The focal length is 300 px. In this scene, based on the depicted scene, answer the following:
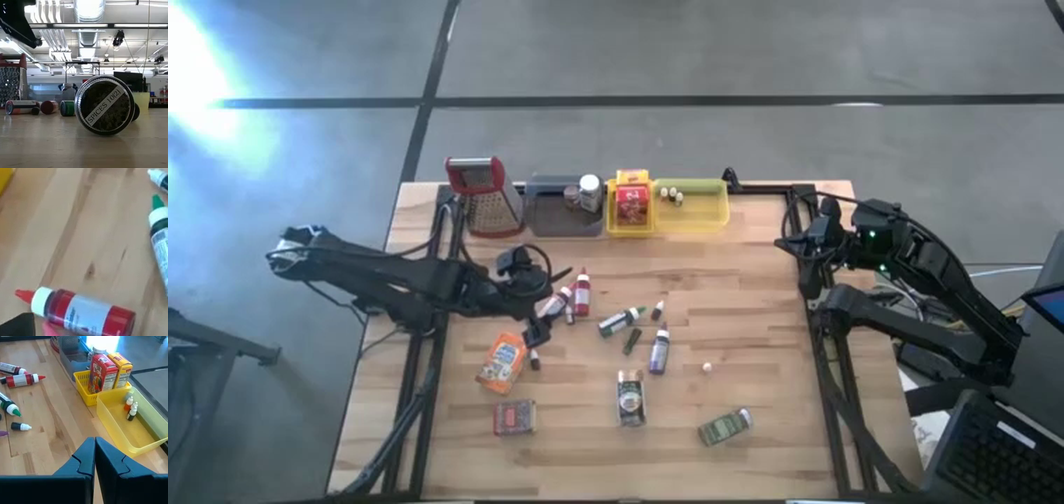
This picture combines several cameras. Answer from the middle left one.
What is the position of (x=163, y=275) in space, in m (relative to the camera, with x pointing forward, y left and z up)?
(0.270, -0.075, -0.022)

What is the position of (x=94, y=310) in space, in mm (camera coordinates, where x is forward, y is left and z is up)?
(257, -10, -51)

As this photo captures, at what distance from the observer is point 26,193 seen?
1.237 ft

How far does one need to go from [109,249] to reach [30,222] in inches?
4.01

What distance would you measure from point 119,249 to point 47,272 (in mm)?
81

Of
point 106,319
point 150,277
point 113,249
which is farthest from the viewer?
point 113,249

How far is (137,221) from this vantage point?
13.02 inches

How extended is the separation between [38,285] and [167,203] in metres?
0.170

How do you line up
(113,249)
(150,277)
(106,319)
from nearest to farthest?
(106,319) → (150,277) → (113,249)

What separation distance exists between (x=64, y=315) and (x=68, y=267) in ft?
0.230

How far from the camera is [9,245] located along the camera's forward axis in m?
0.345

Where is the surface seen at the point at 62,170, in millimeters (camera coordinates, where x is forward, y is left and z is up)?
(385, 27, 103)

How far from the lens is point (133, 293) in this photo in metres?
0.291

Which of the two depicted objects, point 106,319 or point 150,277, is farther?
point 150,277

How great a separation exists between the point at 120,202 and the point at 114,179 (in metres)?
0.035

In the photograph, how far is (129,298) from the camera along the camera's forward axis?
0.951 ft

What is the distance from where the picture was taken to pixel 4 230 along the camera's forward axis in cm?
35.7

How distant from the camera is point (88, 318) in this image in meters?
0.255

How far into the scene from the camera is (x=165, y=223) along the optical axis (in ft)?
0.935

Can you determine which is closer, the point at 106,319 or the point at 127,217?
the point at 106,319

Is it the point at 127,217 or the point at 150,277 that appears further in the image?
the point at 127,217

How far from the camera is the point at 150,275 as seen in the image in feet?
0.975

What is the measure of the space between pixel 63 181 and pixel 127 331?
0.213 meters
